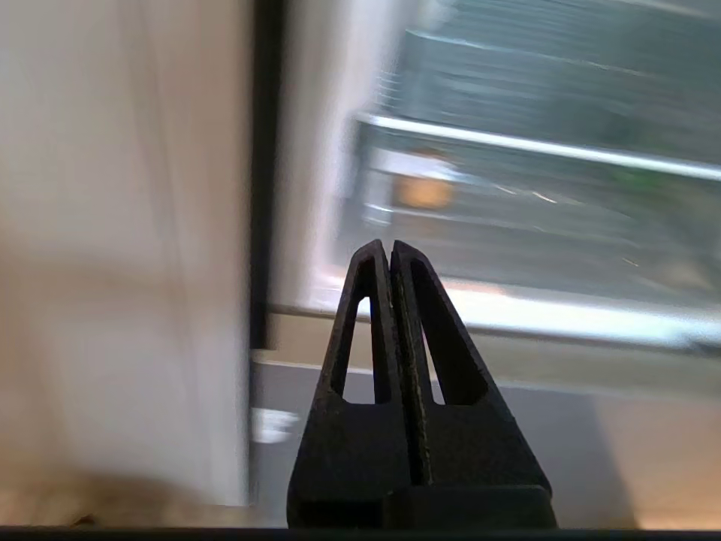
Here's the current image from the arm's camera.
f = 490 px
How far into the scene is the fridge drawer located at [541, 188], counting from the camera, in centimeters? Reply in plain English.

Seen from the camera, the fridge drawer located at [541, 188] lies at a depth of 43.5 centimeters.

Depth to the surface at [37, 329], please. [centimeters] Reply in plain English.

Relative to the camera, the surface at [37, 329] sits at a depth of 56.6 centimeters.

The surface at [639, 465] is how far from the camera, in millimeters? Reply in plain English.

The depth of the surface at [639, 465] is 690 millimeters.

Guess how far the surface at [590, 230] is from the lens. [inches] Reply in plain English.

Along the camera's viewing axis, the surface at [590, 230] is 18.7 inches out.

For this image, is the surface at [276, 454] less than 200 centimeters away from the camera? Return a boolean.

True

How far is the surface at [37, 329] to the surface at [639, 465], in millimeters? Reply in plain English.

The surface at [37, 329] and the surface at [639, 465] sit about 809 millimeters from each other.

